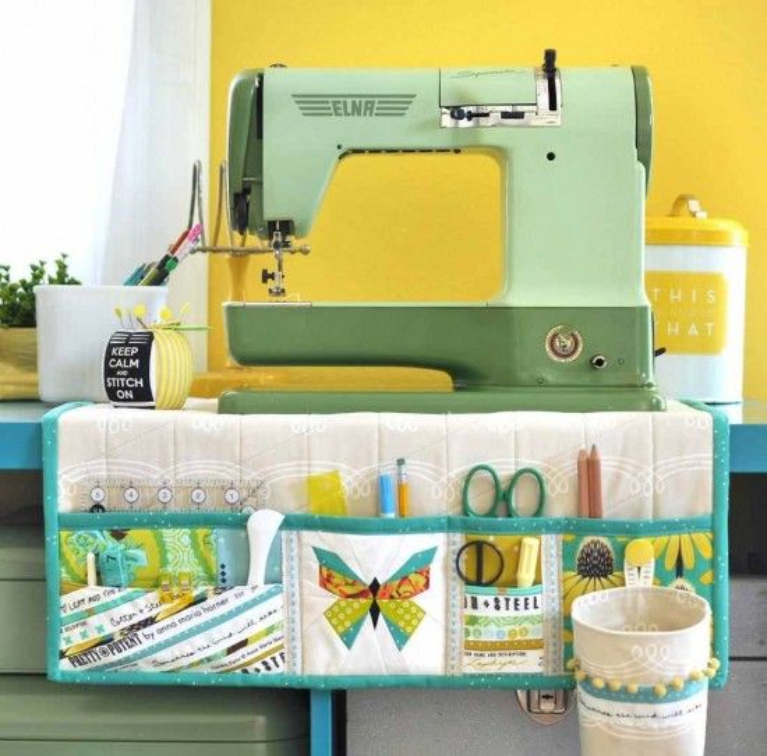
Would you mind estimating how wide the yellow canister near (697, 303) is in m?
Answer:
Around 0.08 meters
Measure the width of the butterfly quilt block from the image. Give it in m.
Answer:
Around 0.11 meters
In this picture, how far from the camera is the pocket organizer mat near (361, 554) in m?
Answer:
Around 1.42 meters
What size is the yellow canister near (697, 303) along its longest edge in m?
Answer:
Around 0.19 meters
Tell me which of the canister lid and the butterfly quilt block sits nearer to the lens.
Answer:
The butterfly quilt block
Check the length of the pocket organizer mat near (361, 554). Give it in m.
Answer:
Around 0.51 meters
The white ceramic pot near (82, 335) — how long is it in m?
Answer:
Around 0.11 meters
